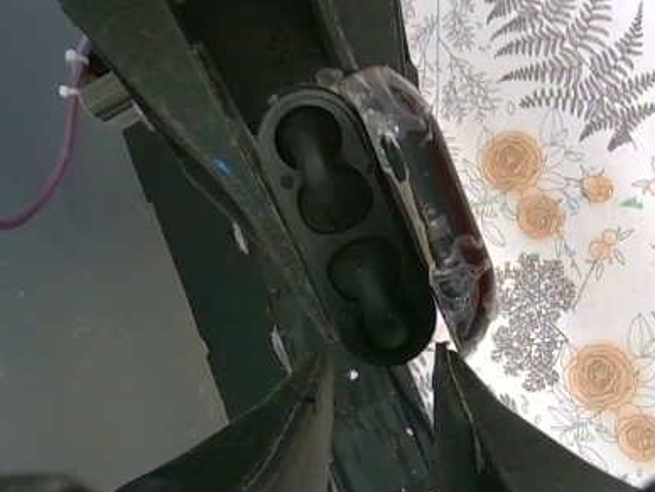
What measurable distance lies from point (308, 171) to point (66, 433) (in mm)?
435

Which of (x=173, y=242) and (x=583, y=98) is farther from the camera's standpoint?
(x=173, y=242)

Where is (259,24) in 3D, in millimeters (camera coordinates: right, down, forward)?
(-17, -55, 170)

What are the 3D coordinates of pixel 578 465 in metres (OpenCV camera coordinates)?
(0.031, 0.027, 0.079)

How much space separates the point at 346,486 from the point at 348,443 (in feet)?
0.089

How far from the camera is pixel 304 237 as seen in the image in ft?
0.495

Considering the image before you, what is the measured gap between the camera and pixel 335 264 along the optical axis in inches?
5.92

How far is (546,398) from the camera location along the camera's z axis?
393 millimetres

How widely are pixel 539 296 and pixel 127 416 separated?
305 mm

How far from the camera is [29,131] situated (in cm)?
56.3

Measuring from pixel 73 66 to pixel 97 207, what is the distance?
11.9 cm

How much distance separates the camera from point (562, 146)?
0.414 meters

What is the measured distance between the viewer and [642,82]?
0.404 m

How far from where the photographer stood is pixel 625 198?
0.396 m

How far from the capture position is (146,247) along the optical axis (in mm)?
508

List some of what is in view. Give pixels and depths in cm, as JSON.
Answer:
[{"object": "charging case", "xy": [346, 229], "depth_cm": 14.9}]

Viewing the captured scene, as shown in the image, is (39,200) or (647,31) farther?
(39,200)

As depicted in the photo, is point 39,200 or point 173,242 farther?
point 39,200
